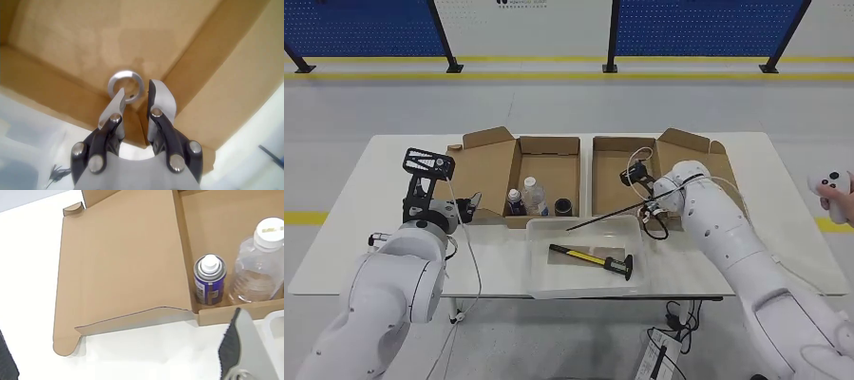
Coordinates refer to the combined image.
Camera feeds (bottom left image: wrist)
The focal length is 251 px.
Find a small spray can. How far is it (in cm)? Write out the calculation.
Location: (209, 278)
Endpoints: (194, 280), (224, 280)
Size in the image = 224 - 194 = 30 px
Real size: about 4.2 cm
Depth = focal length * real size / size in the image = 251 * 4.2 / 30 = 35.1 cm
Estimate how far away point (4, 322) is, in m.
0.55
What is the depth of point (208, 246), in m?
0.47
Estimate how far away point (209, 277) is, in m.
0.34
